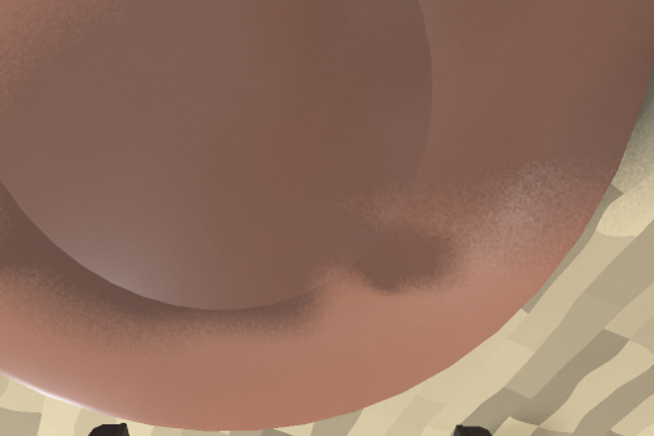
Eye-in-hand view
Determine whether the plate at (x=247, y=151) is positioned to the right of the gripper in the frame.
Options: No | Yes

No

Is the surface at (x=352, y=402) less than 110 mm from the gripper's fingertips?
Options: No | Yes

Yes

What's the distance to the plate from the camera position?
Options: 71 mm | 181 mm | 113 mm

113 mm

